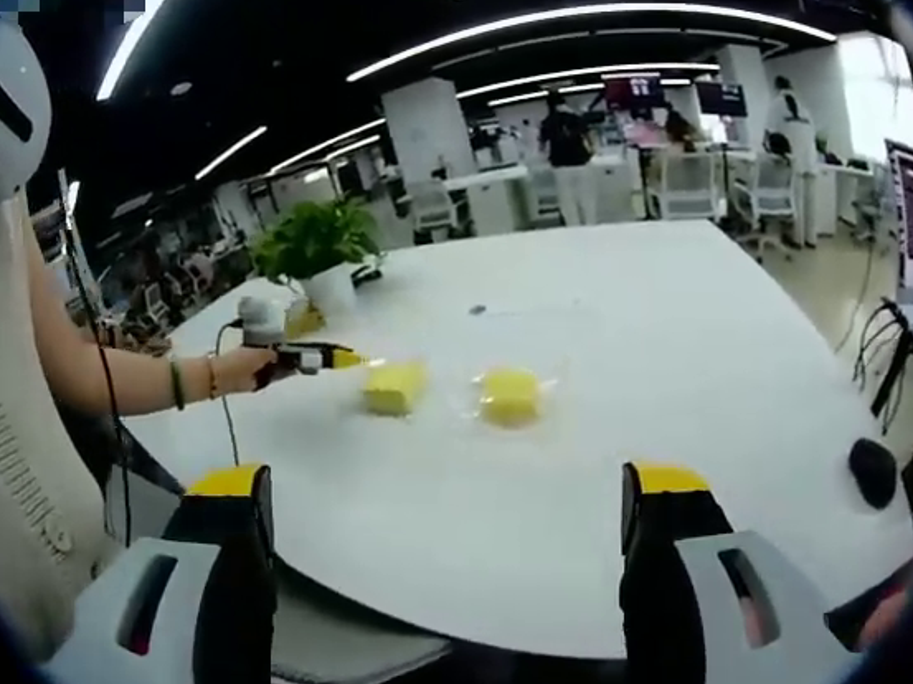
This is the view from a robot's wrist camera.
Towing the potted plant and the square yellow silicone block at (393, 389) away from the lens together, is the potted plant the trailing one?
no

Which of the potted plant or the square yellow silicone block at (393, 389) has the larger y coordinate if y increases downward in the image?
the square yellow silicone block

